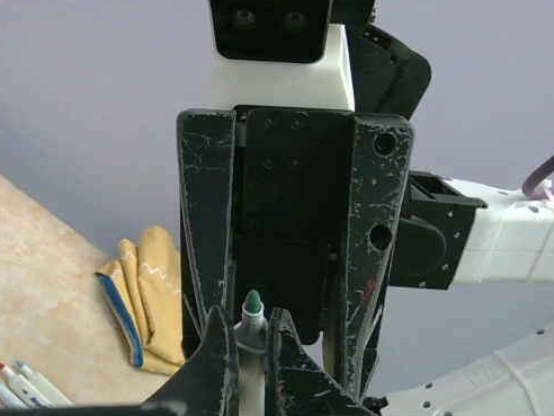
- If the white pen near (38, 380) stays put, must the gripper move to the right to align with it?
- No.
- Would a 5 centimeters advance of the gripper push its fingertips past the spot where they're even with the white pen near (38, 380)?
- No.
